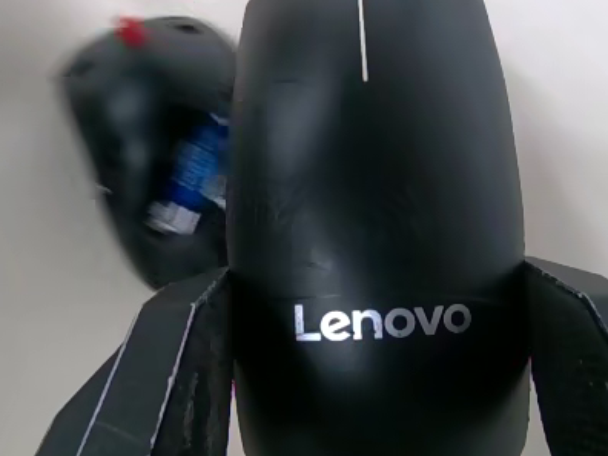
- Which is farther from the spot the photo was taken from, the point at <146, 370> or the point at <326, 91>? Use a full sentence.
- From the camera's viewpoint, the farther of the point at <146, 370> and the point at <326, 91> is the point at <326, 91>.
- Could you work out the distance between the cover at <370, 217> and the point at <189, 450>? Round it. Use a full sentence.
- The distance of the cover at <370, 217> from the point at <189, 450> is about 4 cm.
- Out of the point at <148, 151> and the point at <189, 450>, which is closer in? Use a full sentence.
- Of the point at <148, 151> and the point at <189, 450>, the shallower in depth is the point at <189, 450>.
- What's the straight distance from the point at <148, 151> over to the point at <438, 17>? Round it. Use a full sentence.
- In the real scene, the point at <148, 151> and the point at <438, 17> are separated by 10 cm, point to point.
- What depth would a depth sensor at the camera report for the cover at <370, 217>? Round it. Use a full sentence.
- The cover at <370, 217> lies at roughly 9 cm from the camera.
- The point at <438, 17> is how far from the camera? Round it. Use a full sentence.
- From the viewpoint of this photo, the point at <438, 17> is 11 cm away.
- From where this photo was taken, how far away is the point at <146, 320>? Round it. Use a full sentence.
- The point at <146, 320> has a depth from the camera of 7 cm.
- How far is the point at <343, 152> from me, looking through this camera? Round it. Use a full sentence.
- From the lens, the point at <343, 152> is about 9 cm away.
